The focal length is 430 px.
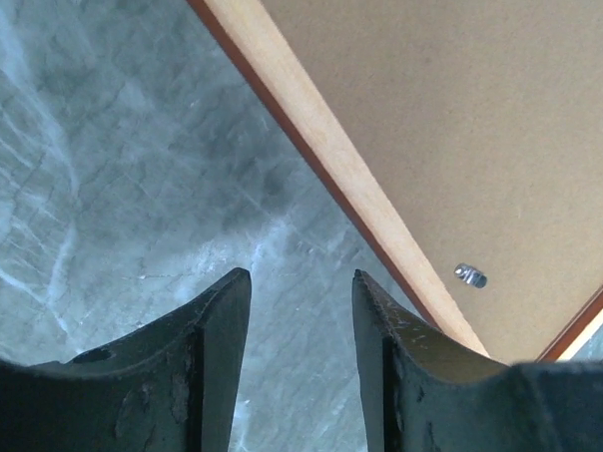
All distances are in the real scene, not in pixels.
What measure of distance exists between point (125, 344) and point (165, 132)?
86 mm

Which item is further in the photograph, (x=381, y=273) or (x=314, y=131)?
(x=381, y=273)

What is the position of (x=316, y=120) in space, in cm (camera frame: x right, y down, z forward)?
(0.6, -3.7, 15.1)

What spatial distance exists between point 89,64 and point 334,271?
126 millimetres

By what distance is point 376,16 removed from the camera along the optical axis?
0.157 metres

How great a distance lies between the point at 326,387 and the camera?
22.2cm

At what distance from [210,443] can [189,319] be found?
26mm

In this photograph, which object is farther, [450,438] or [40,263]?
[40,263]

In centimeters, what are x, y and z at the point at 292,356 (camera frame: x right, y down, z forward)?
(-0.4, 6.2, 20.5)

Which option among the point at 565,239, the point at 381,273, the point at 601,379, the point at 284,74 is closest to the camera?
the point at 601,379

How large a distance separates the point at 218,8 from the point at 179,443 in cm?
11.4

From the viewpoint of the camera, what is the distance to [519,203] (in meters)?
0.223

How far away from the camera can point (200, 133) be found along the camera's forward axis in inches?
6.09

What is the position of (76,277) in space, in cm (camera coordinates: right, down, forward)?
(-7.9, 1.8, 15.3)

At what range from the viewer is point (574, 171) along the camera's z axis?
234mm

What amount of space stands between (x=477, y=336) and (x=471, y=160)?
0.108 metres

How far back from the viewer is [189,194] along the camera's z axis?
0.160 meters

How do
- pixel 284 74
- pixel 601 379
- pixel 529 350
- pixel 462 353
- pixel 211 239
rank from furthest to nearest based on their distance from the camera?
pixel 529 350 → pixel 211 239 → pixel 284 74 → pixel 462 353 → pixel 601 379

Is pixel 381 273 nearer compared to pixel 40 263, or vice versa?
pixel 40 263

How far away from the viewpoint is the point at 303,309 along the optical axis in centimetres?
19.9

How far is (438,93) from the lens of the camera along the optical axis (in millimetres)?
179

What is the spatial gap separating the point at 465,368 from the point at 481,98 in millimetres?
156

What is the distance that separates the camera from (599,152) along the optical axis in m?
0.238
